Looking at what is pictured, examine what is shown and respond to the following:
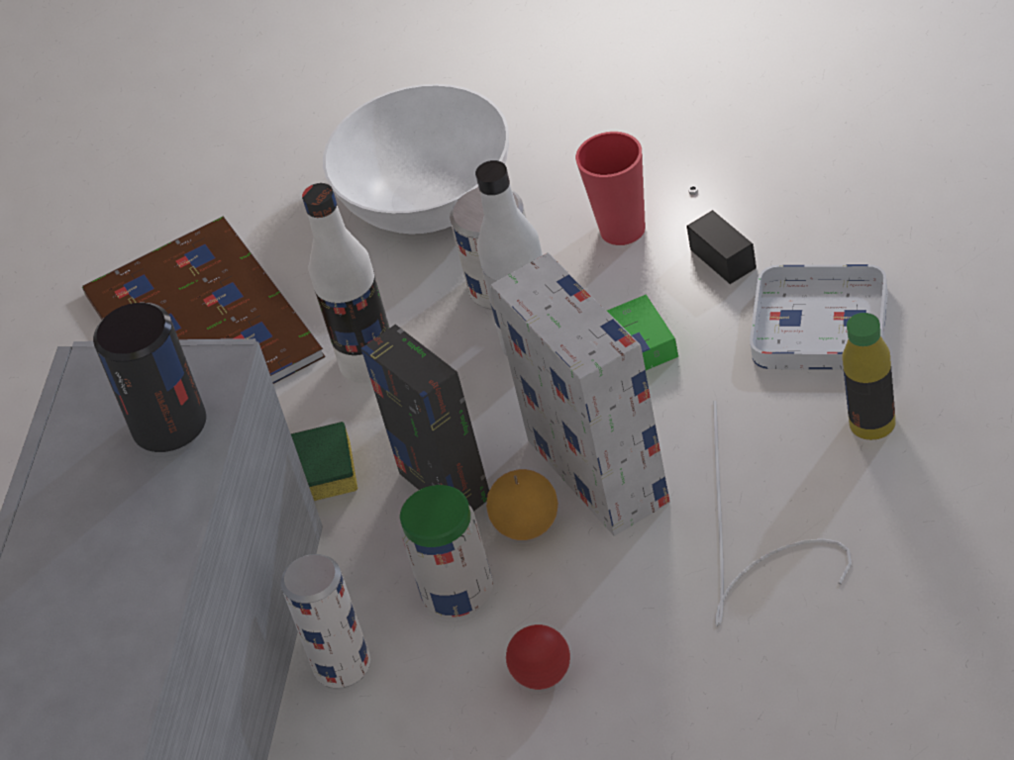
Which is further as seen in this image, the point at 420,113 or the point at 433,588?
the point at 420,113

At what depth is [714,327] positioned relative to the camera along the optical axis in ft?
8.131

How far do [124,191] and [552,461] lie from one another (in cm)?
66.8

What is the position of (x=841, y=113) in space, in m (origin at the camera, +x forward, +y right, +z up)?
(2.657, 0.353, 0.282)

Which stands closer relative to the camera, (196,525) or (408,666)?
(196,525)

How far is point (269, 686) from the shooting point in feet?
7.296

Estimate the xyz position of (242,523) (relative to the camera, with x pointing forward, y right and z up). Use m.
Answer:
(2.154, -0.226, -0.123)

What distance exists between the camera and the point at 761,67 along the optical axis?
272.8 cm

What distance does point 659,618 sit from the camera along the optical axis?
7.372 feet

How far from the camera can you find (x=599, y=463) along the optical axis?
2245 millimetres

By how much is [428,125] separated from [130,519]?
0.764m

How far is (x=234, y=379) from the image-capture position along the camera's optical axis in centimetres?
217.6

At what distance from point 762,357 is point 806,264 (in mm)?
124

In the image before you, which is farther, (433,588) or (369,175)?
(369,175)

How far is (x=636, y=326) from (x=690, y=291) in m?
0.089

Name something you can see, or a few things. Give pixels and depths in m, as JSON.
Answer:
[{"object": "can", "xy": [150, 376], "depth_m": 2.060}, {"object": "tray", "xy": [812, 313], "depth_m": 2.465}]

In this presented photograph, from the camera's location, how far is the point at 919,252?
2.500 metres

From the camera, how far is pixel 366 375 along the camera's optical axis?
98.40 inches
